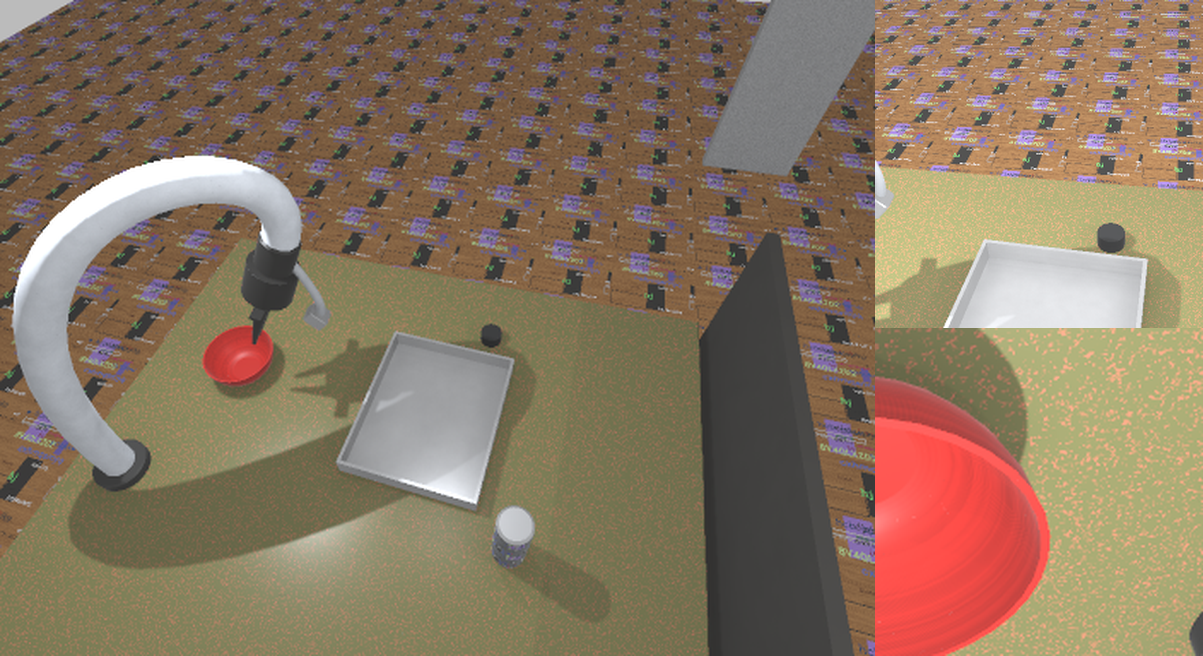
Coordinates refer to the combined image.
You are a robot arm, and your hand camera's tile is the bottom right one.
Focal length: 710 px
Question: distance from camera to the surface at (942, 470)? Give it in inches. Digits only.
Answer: 10.6

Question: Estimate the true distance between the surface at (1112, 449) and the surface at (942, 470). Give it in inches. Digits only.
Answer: 2.7

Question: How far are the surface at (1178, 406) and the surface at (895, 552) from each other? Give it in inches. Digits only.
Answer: 5.0

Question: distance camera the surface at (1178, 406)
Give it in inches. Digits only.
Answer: 10.9

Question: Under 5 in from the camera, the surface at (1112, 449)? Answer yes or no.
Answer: no

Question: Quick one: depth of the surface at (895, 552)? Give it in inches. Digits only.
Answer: 11.2

